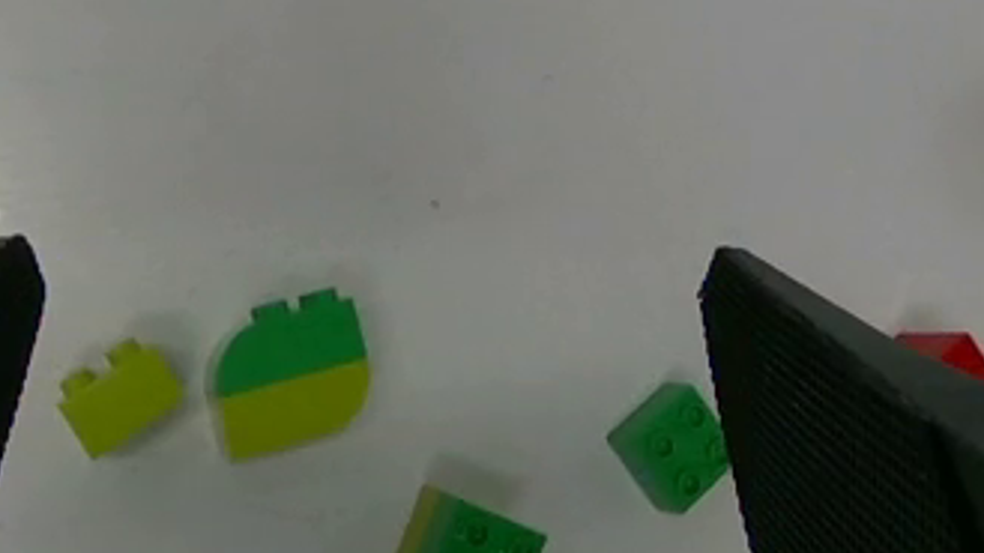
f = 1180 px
Query: From the wrist camera's view, which side of the yellow-green lego at pixel (106, 408) faces away from the gripper: right or left?
Result: left
Query: Reading this image like a line of Arabic text, which would you reach first, the dark green lego at pixel (671, 446) or the yellow-green lego at pixel (106, 408)?
Result: the dark green lego
Query: Would it be wrong to say the gripper is to the left of the dark green lego at pixel (671, 446) in the wrist camera image?
Result: no
